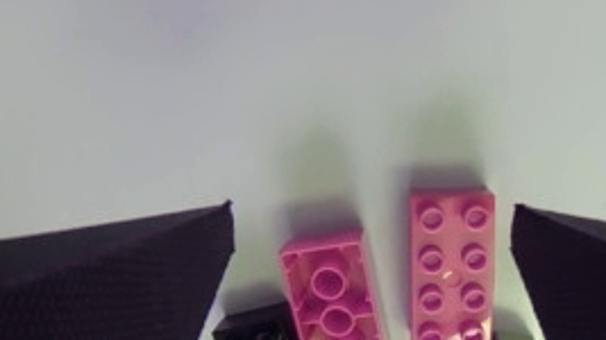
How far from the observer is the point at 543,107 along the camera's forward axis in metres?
0.19

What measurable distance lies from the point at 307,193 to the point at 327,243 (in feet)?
0.09

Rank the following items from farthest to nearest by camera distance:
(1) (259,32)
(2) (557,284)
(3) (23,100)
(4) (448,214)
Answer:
(3) (23,100) → (1) (259,32) → (4) (448,214) → (2) (557,284)

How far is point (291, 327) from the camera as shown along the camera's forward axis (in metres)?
0.21

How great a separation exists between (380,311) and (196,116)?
10.9 cm

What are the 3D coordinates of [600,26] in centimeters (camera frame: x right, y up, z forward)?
(12.0, 5.6, 17.9)

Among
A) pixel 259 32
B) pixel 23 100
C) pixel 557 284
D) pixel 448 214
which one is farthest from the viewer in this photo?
pixel 23 100

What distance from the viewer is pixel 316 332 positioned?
0.647ft

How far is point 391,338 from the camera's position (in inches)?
8.35

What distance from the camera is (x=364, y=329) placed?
7.62 inches

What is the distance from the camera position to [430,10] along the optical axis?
7.56 inches

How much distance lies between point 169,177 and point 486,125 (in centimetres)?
13.5

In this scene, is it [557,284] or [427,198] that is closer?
[557,284]

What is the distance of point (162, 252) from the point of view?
0.09 m

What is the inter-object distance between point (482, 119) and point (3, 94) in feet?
0.76

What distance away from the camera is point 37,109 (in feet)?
0.76

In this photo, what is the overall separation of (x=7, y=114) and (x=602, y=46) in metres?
0.28

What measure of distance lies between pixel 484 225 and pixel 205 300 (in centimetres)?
11.1

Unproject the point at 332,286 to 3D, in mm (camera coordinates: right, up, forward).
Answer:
(10, -45, 193)

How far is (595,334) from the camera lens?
0.249 feet

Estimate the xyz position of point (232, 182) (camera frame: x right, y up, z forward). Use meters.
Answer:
(-0.029, -0.006, 0.216)

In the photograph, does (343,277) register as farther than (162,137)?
No
